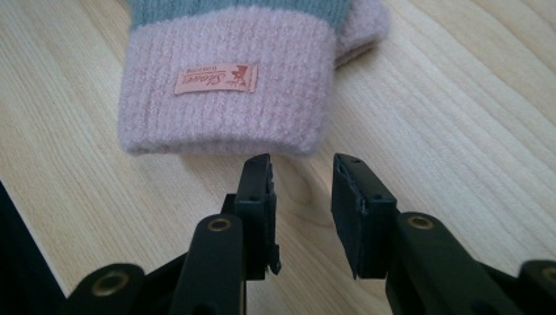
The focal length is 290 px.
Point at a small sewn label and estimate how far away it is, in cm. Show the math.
Pixel: (226, 76)
Edge pixels: (177, 80), (255, 77)
Span in the image = sqrt((255 - 177)^2 + (80 - 77)^2) = 78 px
True span: about 2.9 cm
Depth = focal length * true span / span in the image = 290 * 2.9 / 78 = 10.8 cm
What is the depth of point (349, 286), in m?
0.12
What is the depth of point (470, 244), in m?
0.12
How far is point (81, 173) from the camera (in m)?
0.14
